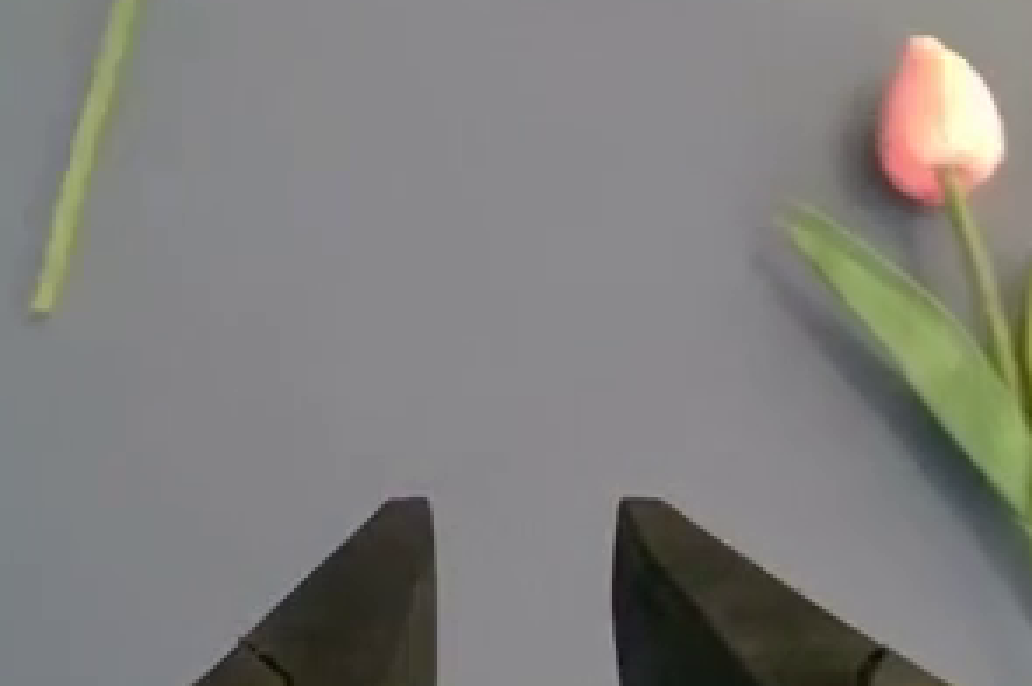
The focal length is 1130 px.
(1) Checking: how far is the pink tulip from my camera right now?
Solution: ~29.3 cm.
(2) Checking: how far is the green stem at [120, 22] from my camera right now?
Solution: ~31.8 cm.
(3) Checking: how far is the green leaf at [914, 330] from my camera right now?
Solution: ~27.0 cm.
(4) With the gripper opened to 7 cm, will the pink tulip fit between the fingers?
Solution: Yes.
